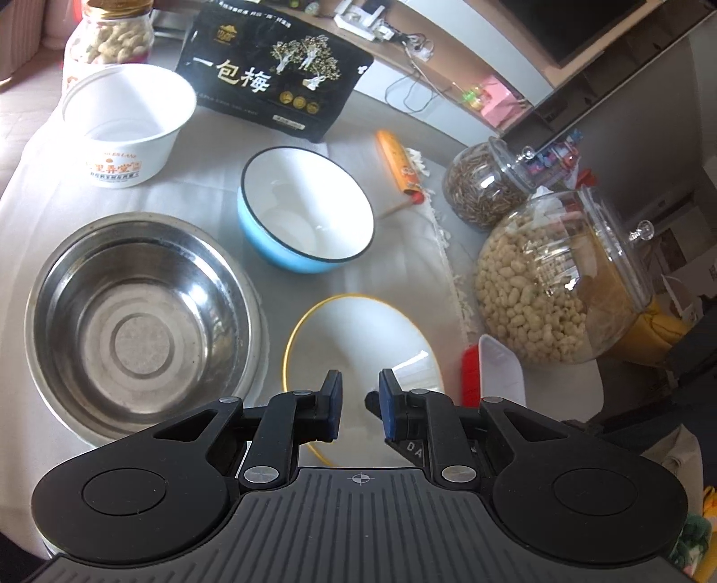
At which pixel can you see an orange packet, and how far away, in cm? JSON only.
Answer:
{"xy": [397, 159], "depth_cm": 54.4}

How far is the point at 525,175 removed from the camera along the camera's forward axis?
1.726 feet

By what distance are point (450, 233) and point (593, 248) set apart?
0.820 feet

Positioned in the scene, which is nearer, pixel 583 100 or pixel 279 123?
pixel 279 123

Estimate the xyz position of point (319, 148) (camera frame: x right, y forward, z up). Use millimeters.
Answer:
(-58, 464, 219)

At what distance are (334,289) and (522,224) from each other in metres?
0.296

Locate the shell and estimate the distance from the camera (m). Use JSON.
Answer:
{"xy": [556, 278], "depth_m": 0.401}

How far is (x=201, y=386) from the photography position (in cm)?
23.0

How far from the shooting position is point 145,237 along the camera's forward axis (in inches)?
8.61

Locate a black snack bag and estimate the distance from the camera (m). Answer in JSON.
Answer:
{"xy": [273, 85], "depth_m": 0.370}

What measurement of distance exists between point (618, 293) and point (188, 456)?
19.70 inches

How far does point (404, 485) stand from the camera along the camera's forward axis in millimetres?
57

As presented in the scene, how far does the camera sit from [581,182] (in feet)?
9.219

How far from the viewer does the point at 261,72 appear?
13.83 inches

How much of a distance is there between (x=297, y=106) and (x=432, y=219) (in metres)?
0.277

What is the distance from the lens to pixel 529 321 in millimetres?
410

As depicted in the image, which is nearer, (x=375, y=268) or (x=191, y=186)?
(x=191, y=186)

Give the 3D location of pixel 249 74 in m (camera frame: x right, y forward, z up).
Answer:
(-0.141, 0.350, 0.287)

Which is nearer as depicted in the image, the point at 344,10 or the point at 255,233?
the point at 255,233

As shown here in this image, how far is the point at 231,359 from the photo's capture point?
22.8cm
